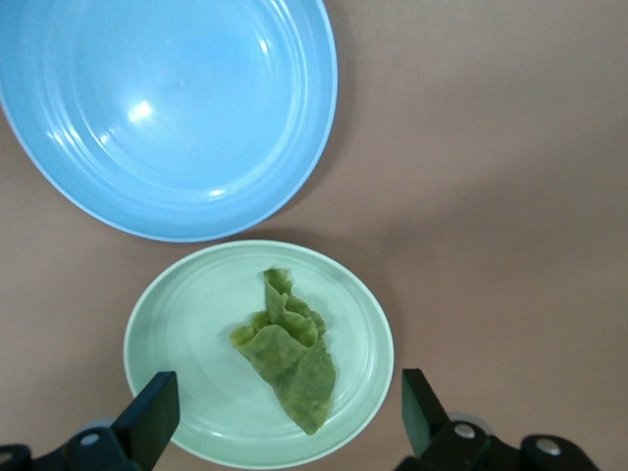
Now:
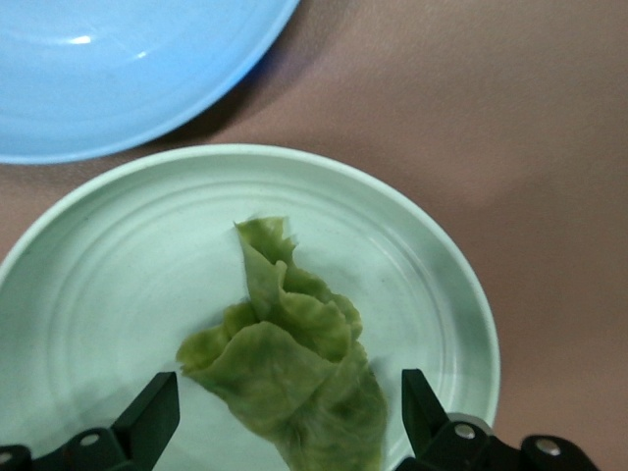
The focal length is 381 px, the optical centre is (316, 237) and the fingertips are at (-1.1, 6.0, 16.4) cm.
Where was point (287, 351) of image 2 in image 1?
[284, 339]
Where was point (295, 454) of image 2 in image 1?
[283, 393]
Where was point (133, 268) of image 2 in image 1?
[205, 287]
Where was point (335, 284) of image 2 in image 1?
[312, 305]
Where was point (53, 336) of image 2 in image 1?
[158, 323]
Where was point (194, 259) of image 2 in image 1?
[238, 286]
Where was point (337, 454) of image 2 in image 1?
[305, 396]
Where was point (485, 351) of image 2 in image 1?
[388, 349]
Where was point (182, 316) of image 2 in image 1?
[228, 315]
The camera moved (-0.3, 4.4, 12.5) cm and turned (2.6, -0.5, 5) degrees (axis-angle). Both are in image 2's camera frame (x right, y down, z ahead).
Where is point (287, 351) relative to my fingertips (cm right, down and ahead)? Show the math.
Same point in image 1: (284, 339)
Lens distortion: small
Without the rotation = (284, 339) rotated by (-2.6, 0.5, -5) degrees = (297, 360)
Parallax in x = 297 - 287 = 10 px
Pixels from centre = 297 - 316 = -19 px
Depth = (focal length * move right - pixels from centre * move ahead) / parallax = (381 * (-0.3) - (-19) * 12.5) / 10 = (-114.3 - (-237.5)) / 10 = 123.2 / 10 = 12.3 cm
Right of the camera = (x - centre x) * depth / focal length = (287 - 316) * 12.3 / 381 = -0.9 cm
Down from the camera = (y - centre y) * depth / focal length = (351 - 237) * 12.3 / 381 = 3.7 cm
Offset = (right, down, depth) - fingertips = (-0.9, 3.7, 12.3) - (-1.1, 6.0, 16.4) = (0.2, -2.3, -4.1) cm
Would the fingertips close on that exact spot? no
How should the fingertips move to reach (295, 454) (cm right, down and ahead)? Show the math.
Same point in image 1: (283, 393)
Lens distortion: small
Without the rotation = (283, 393) rotated by (-2.6, 0.5, -5) degrees = (300, 416)
Parallax in y = 416 - 454 = -38 px
Pixels from centre = 416 - 237 = 179 px
Depth = (focal length * move down - pixels from centre * move ahead) / parallax = (381 * 4.4 - 179 * 12.5) / (-38) = (1676.4 - 2237.5) / (-38) = -561.1 / (-38) = 14.8 cm
Right of the camera = (x - centre x) * depth / focal length = (295 - 316) * 14.8 / 381 = -0.8 cm
Down from the camera = (y - centre y) * depth / focal length = (454 - 237) * 14.8 / 381 = 8.4 cm
Offset = (right, down, depth) - fingertips = (-0.8, 8.4, 14.8) - (-1.1, 6.0, 16.4) = (0.3, 2.4, -1.6) cm
Would the fingertips close on that exact spot? no
